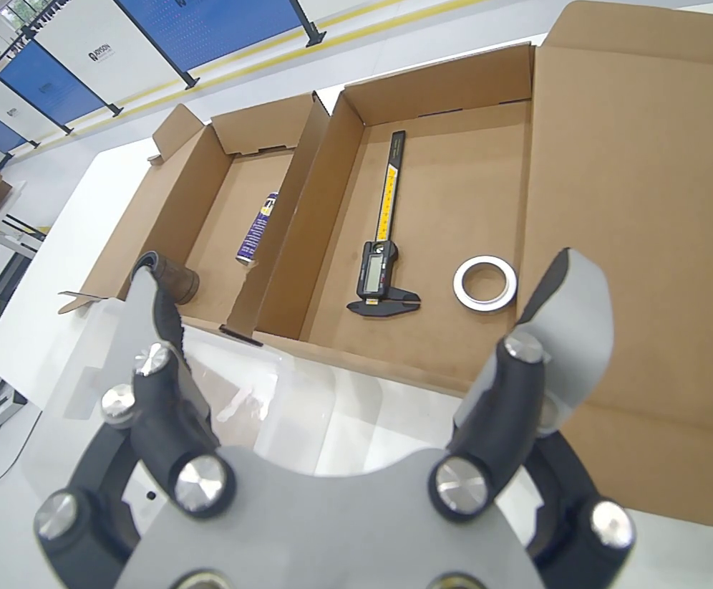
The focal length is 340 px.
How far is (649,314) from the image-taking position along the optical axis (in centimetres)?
21.3

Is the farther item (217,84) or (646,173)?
(217,84)

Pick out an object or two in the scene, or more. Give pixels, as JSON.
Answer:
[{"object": "silver ring", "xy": [485, 283]}]

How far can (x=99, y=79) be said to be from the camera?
10.843ft

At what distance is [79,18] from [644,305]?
14.356ft

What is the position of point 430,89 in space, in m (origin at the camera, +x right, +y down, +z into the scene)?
(0.086, -0.233, 0.371)

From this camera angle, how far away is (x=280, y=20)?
2221 millimetres

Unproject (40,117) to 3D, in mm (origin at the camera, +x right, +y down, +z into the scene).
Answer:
(-4435, -2434, 4091)

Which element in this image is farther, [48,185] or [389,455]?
[48,185]

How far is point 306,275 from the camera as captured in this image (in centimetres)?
37.0

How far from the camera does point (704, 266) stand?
0.217 metres

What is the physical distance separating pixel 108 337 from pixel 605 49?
0.585 m

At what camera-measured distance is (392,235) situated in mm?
363

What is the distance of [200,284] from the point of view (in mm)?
468

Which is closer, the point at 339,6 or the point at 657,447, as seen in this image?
the point at 657,447

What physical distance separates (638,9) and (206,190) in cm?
56.6

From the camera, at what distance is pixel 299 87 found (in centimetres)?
205.8

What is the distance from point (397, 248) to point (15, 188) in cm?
275.1
